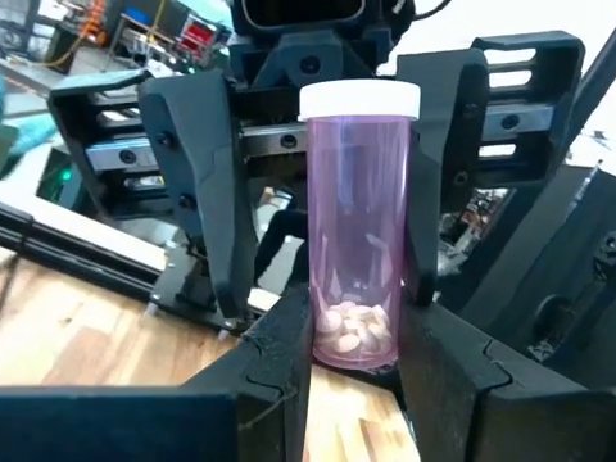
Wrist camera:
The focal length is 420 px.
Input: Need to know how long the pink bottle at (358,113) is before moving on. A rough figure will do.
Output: 6 centimetres
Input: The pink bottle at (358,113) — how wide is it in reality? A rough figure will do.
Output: 2 centimetres
